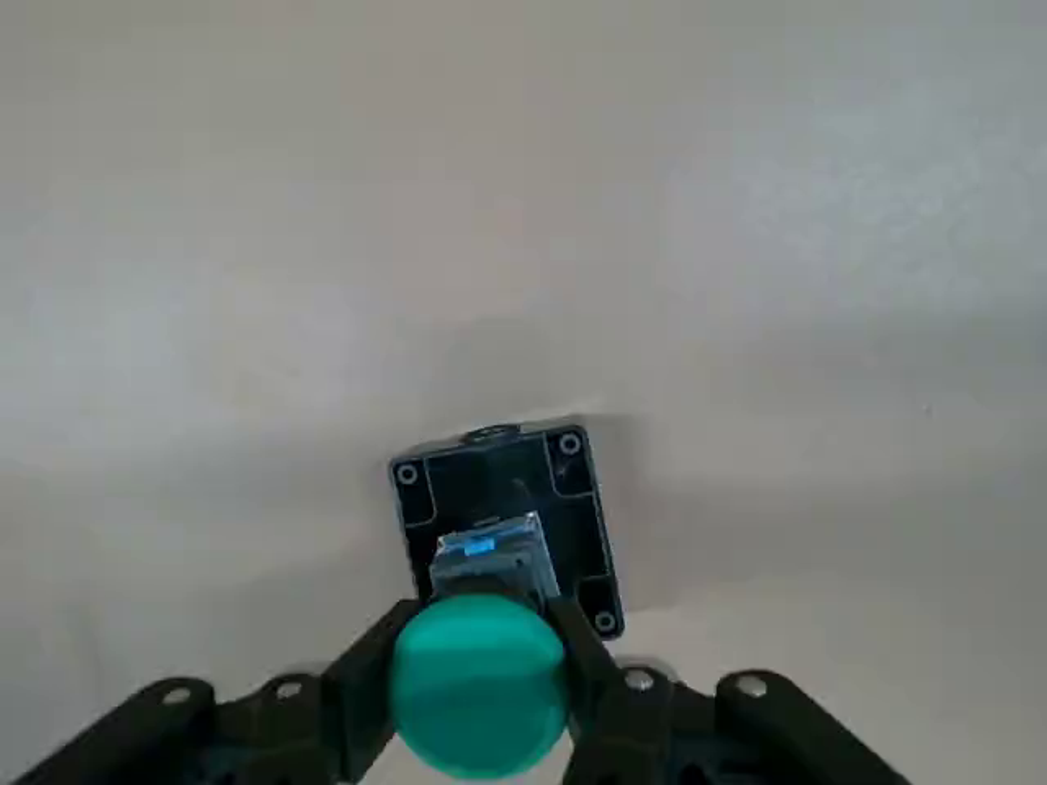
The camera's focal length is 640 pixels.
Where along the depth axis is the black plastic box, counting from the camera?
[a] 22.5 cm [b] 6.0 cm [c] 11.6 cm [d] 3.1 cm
a
